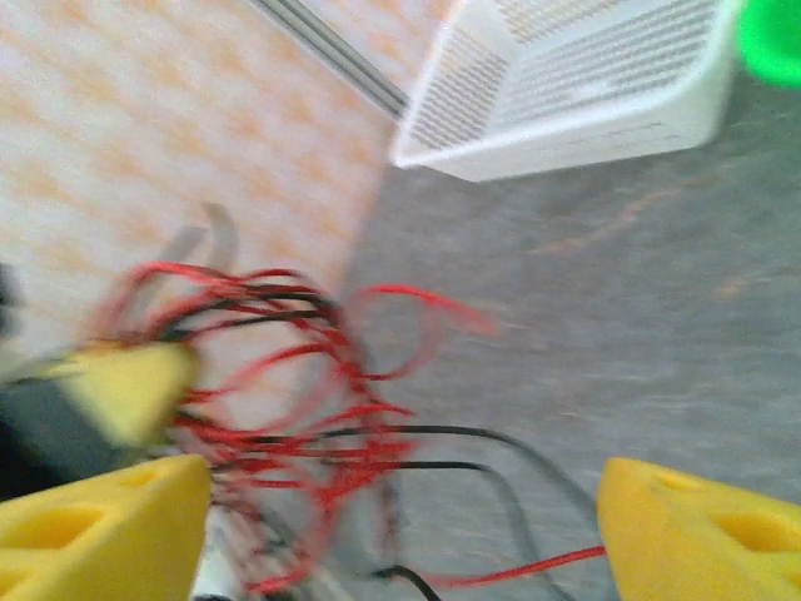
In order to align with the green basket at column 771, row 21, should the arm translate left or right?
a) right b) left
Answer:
a
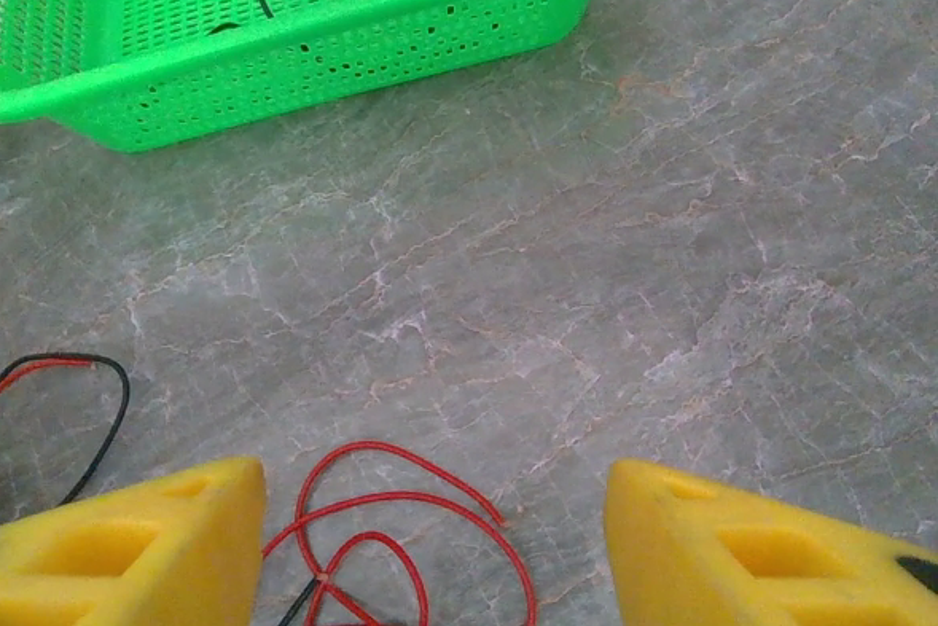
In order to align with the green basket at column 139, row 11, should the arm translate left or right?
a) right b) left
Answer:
b
